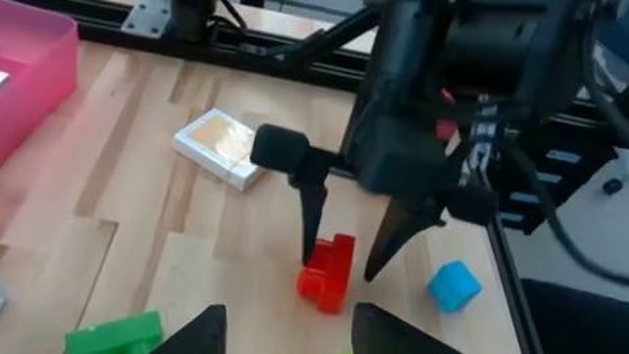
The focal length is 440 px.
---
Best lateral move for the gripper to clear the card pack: right.
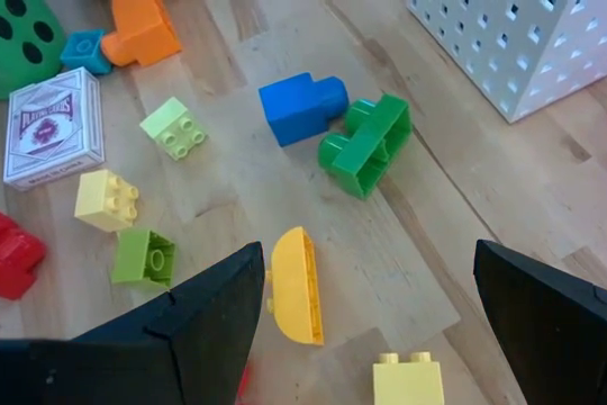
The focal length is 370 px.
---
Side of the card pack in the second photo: left.
